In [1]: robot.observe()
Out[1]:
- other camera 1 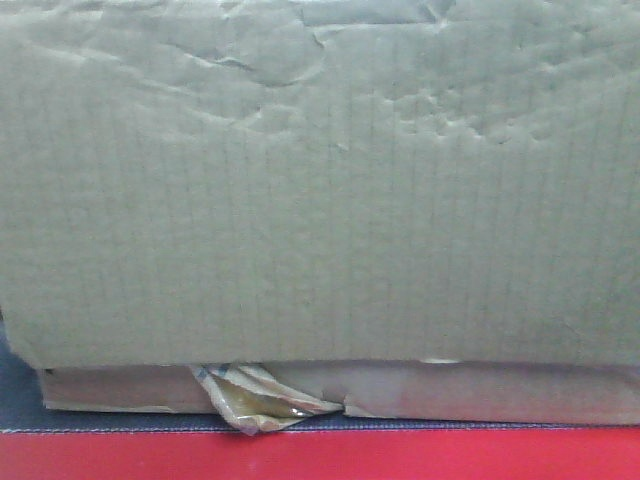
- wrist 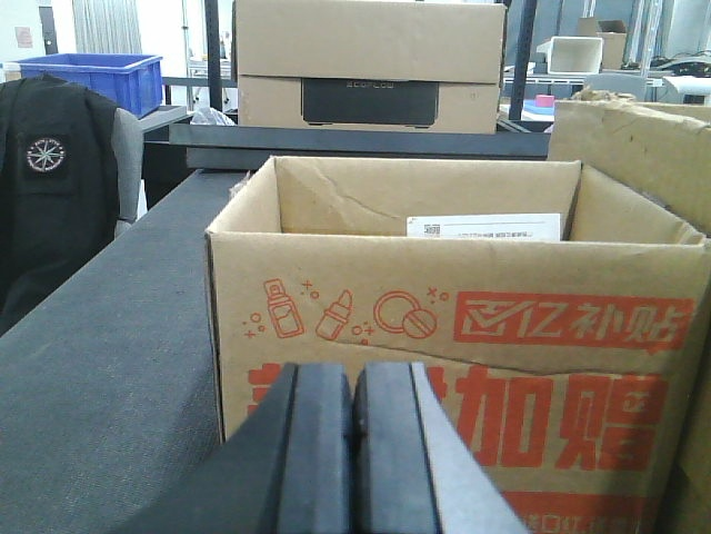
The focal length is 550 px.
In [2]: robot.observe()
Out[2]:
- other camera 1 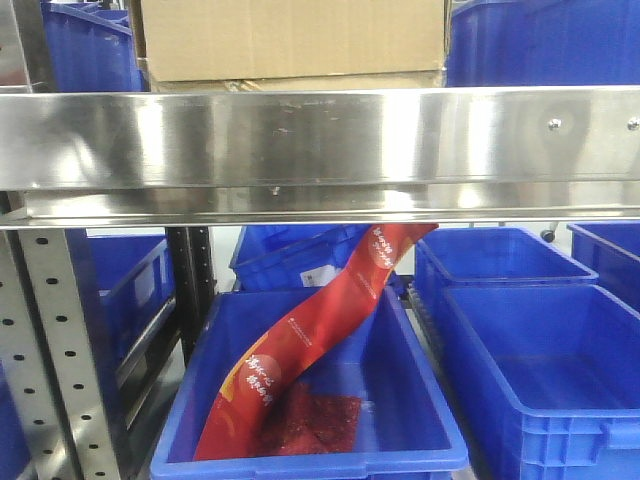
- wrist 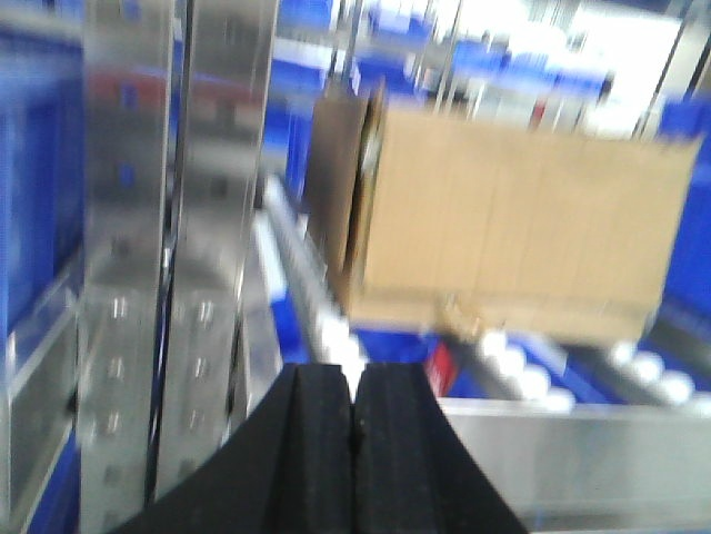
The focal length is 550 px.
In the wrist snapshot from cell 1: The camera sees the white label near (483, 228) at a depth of 13.9 inches.
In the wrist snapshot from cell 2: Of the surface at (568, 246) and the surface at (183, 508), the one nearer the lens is the surface at (183, 508).
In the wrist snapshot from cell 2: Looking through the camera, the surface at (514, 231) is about 18.9 inches away.
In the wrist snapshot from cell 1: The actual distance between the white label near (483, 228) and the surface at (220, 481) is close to 12.0 inches.
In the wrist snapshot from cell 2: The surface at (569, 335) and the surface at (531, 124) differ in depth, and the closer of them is the surface at (531, 124).
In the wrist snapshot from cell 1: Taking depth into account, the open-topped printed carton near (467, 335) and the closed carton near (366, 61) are 32.6 inches apart.
